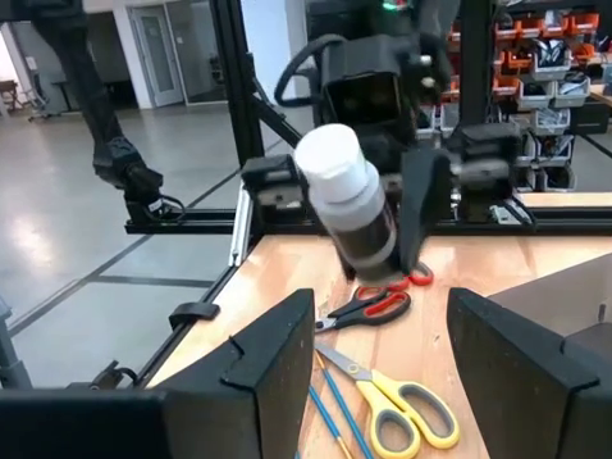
Is the yellow scissors at (396, 400) to your left, gripper-wise?
a. Yes
b. No
b. No

Range to the yellow scissors at (396, 400)?
a. 0.150 m
b. 0.582 m
c. 0.236 m
d. 0.371 m
d. 0.371 m

Find the gripper-frame vertical offset from the pointing axis to the yellow scissors at (396, 400).
a. up 0.214 m
b. down 0.214 m
b. down 0.214 m

